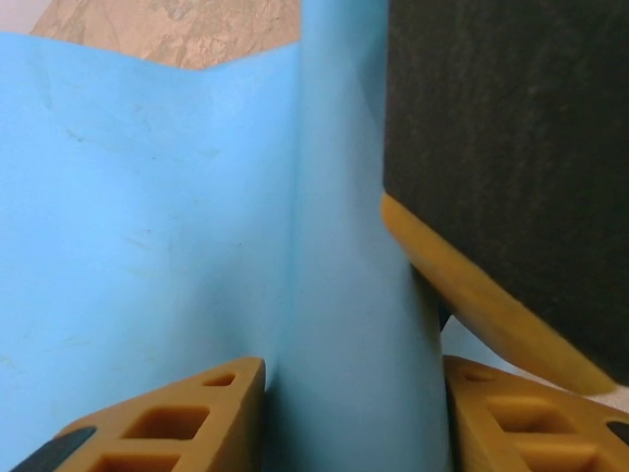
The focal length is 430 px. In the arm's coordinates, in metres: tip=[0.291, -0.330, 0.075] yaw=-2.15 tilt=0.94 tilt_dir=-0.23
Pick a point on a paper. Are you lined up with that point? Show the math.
Paper: at (349, 323)
Going straight down, the gripper lands at: (348, 375)
Offset right in the picture ≈ 0.009 m
Offset up in the picture ≈ 0.007 m
Picture right, in the arm's axes = (cos(yaw), sin(yaw)) = (cos(-2.15), sin(-2.15)) = (-0.547, -0.837)
Picture up, in the arm's axes = (-sin(yaw), cos(yaw)) = (0.837, -0.547)
Move = offset right × picture right + offset up × picture up = 0.009 × (-0.547, -0.837) + 0.007 × (0.837, -0.547) = (0.001, -0.011) m
Target = tip + move = (0.291, -0.330) + (0.001, -0.011) = (0.292, -0.341) m
Length of the move = √(0.001² + (-0.011)²) = 0.011 m
Lined up (within 0.02 m)? 0.011 < 0.02, so yes
